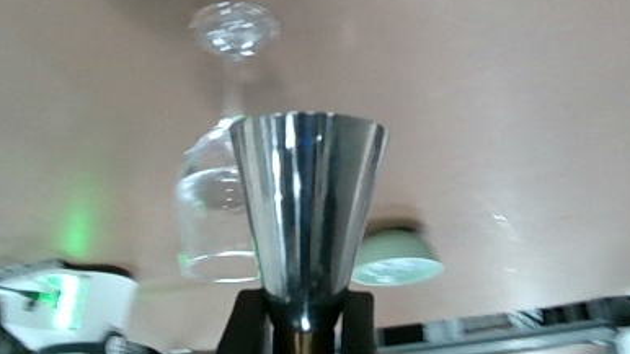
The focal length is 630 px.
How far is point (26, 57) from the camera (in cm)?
51.8
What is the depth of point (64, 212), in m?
0.795
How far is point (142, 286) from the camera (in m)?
1.101
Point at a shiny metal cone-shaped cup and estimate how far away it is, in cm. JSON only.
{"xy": [307, 163], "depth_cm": 14.5}
